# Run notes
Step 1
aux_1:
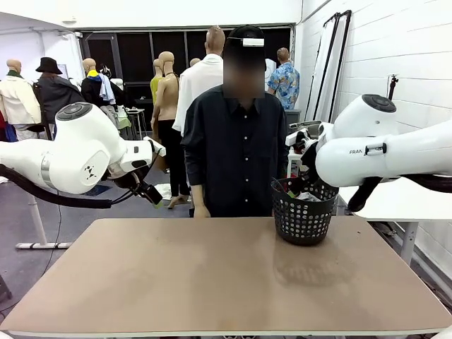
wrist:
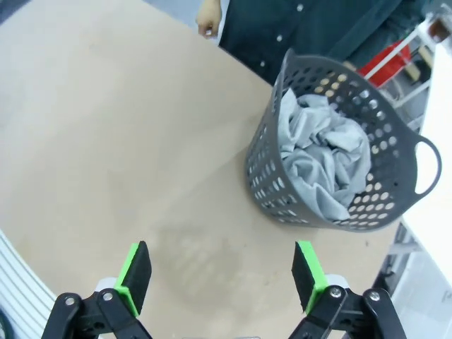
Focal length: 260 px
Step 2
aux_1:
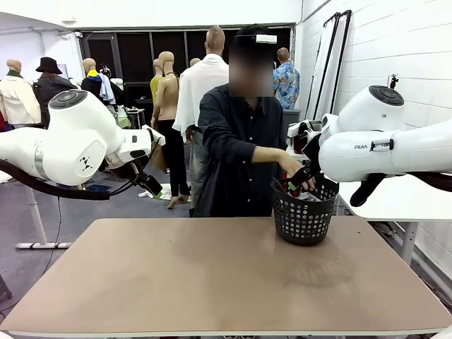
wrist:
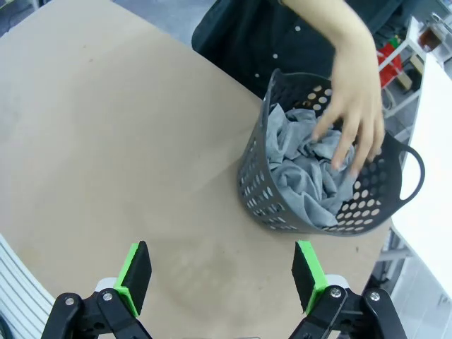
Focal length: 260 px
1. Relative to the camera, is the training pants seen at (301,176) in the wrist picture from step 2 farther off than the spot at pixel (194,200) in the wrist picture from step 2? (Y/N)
N
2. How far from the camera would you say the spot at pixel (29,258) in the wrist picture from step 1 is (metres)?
It's roughly 0.348 metres from the lens.
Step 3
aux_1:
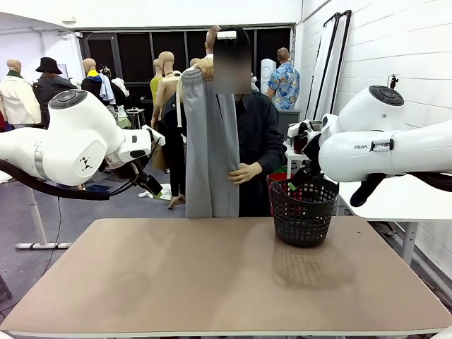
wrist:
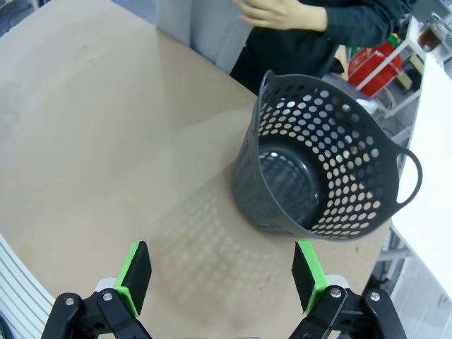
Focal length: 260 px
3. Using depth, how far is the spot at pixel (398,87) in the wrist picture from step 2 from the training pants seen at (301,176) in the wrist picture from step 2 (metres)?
Close to 2.764 metres.
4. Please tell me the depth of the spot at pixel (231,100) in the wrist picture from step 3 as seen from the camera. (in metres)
It's roughly 0.554 metres from the lens.
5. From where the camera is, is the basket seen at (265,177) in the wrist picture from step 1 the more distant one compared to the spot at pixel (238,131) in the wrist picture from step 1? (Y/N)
N
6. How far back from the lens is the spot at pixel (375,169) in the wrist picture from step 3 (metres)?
It's roughly 0.387 metres from the lens.
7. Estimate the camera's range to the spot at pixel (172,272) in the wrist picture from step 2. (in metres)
Roughly 0.424 metres from the viewpoint.
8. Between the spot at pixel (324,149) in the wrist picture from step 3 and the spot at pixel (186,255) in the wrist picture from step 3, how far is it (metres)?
roughly 0.329 metres
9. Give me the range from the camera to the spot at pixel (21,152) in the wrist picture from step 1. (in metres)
That's 0.387 metres.
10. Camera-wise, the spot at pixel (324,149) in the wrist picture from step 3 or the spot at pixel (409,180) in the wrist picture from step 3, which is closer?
The closer one is the spot at pixel (324,149) in the wrist picture from step 3.
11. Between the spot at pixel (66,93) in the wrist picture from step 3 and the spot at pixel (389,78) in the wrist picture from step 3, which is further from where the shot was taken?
The spot at pixel (389,78) in the wrist picture from step 3, by depth.
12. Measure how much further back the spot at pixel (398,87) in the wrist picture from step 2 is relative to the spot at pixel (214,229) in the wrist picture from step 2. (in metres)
1.806 metres behind.
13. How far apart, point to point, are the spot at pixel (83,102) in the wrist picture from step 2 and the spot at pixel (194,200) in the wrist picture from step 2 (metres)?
Approximately 0.316 metres.
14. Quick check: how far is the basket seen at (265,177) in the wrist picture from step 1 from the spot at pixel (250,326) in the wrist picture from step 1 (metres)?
The distance is about 0.278 metres.
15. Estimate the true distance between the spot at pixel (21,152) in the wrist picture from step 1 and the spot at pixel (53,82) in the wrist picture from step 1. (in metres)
~0.164 metres
